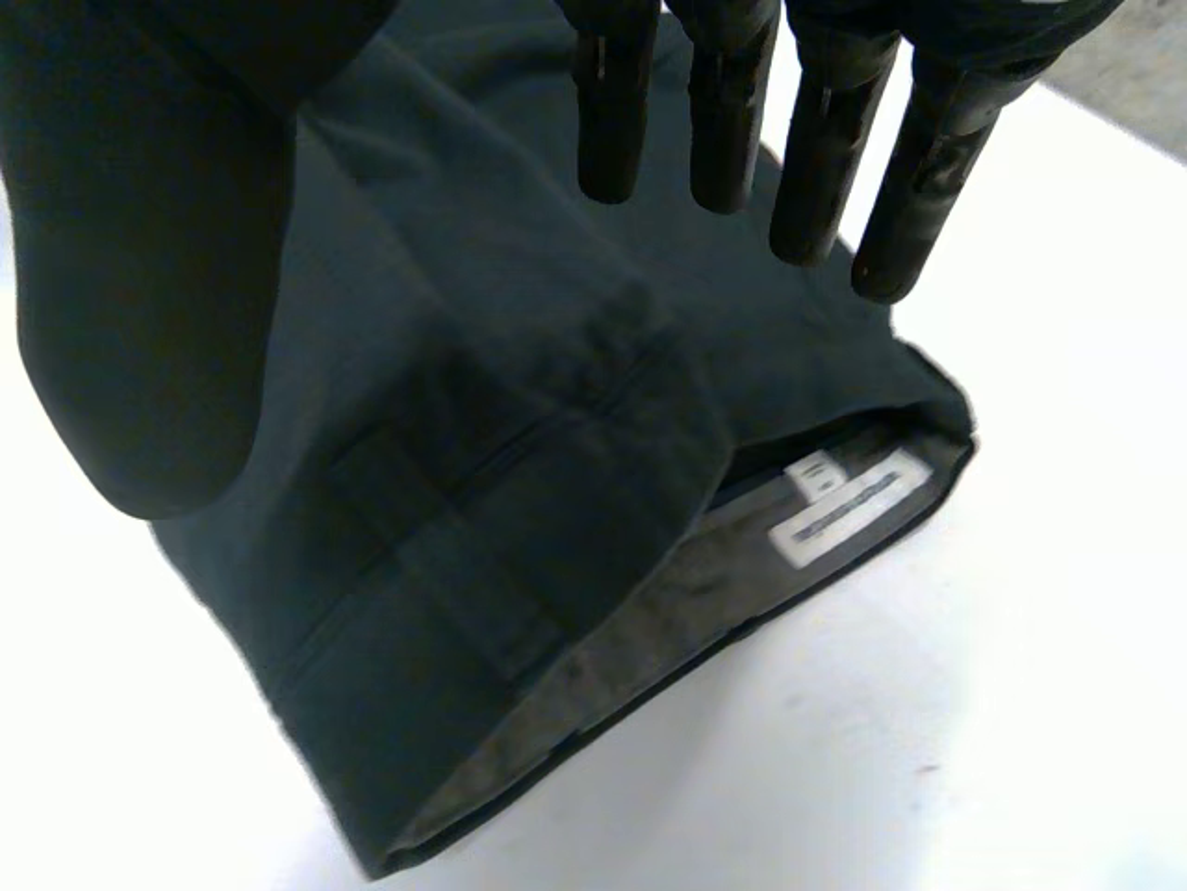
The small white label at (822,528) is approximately 1.7 centimetres in width.
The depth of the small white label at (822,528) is 26.2 centimetres.
